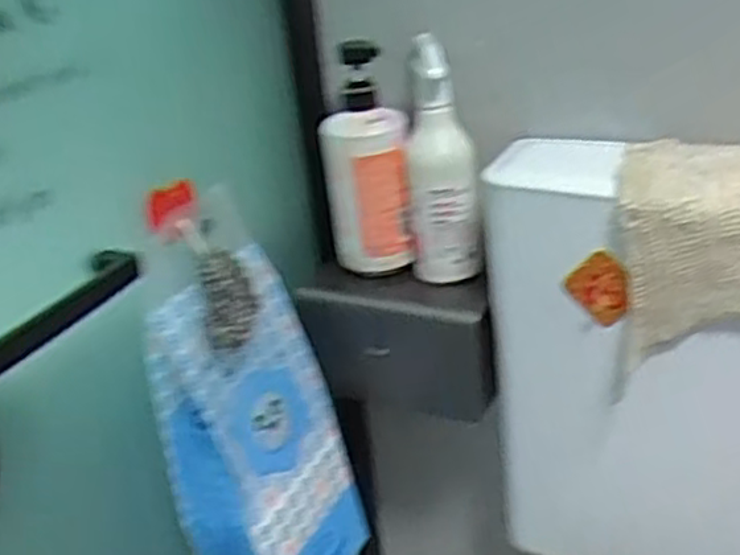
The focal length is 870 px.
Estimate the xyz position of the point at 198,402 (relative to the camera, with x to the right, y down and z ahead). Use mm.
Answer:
(-151, 110, 778)

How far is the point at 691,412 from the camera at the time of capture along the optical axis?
0.761 metres

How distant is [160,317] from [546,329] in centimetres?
35.0

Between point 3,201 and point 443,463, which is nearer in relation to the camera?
point 3,201

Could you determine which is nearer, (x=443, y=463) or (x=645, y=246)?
(x=645, y=246)

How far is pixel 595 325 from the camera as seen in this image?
2.528 ft

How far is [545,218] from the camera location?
0.758 meters

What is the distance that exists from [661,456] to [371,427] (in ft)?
1.170

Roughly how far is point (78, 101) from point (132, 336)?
0.636 feet

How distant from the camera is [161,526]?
2.909 feet

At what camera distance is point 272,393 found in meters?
0.853

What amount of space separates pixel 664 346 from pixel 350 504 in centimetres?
38.7

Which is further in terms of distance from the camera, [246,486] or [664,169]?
[246,486]

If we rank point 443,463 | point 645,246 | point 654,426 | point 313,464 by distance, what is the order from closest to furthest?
point 645,246 → point 654,426 → point 313,464 → point 443,463

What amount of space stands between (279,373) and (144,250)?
197mm

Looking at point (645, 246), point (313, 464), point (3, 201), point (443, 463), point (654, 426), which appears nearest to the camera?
point (3, 201)

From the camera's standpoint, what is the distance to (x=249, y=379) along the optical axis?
2.719 ft

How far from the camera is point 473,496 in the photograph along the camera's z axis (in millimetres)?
1148

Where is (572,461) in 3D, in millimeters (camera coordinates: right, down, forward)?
(198, 180, 844)

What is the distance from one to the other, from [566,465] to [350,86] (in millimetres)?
429

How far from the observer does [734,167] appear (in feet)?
2.297

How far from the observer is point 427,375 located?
910 millimetres

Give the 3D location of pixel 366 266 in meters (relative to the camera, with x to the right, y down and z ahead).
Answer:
(-0.003, -0.012, 0.916)
